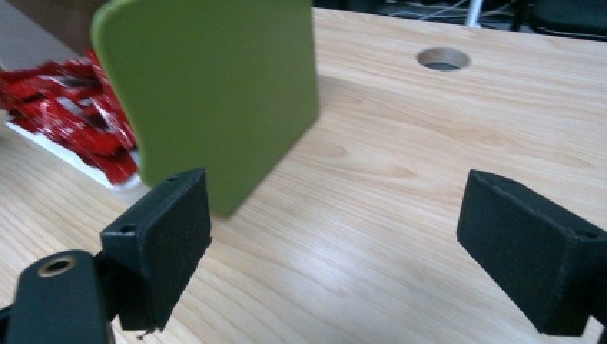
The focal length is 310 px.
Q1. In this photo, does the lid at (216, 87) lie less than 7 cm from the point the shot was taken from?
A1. no

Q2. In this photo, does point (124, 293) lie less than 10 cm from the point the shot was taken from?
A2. yes

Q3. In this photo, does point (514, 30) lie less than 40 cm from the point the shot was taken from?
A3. no

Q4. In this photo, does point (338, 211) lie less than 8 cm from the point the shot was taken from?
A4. no

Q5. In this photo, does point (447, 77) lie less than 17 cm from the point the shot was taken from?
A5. no

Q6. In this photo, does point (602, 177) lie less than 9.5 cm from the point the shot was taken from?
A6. no

